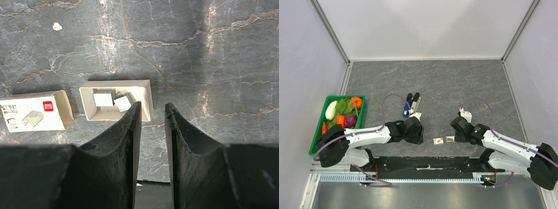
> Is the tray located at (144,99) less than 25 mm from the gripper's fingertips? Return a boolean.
true
